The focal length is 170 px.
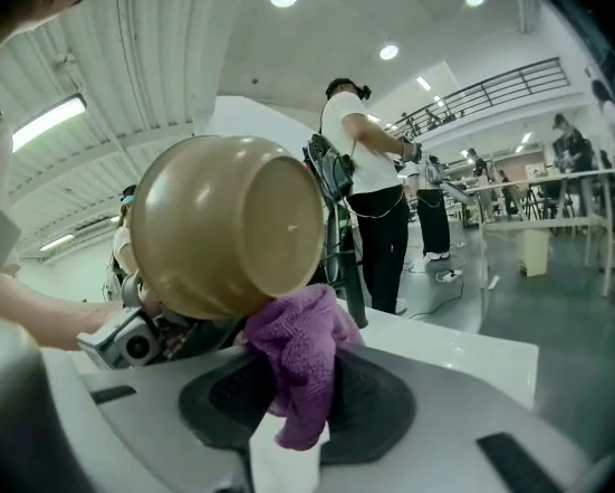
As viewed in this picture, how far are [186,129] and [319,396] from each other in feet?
8.730

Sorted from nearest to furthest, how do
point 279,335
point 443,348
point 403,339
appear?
point 279,335, point 443,348, point 403,339

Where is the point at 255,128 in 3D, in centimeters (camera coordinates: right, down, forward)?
(-81.0, -190.6, 231.8)

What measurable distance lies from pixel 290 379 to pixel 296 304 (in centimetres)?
3.9

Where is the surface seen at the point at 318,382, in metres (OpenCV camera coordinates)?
(0.006, 0.064, 0.065)

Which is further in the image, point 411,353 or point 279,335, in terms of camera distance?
point 411,353

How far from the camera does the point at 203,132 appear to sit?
4.591 feet

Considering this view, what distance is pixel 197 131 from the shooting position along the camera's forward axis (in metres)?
1.373

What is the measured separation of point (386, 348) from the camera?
0.264 meters

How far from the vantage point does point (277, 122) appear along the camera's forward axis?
258.8 centimetres

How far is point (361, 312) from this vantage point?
13.64 inches

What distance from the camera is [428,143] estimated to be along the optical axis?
3.605m

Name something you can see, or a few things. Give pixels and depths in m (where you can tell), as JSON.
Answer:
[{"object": "standing person", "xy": [366, 186]}, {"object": "tan bowl", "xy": [227, 225]}, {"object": "purple cloth", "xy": [298, 351], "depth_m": 0.071}]

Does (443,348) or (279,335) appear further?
(443,348)

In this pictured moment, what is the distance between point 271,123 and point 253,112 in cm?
36.0

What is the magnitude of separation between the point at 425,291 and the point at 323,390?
1.565 m

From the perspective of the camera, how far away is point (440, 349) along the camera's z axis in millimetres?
208

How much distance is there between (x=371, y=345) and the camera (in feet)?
0.937
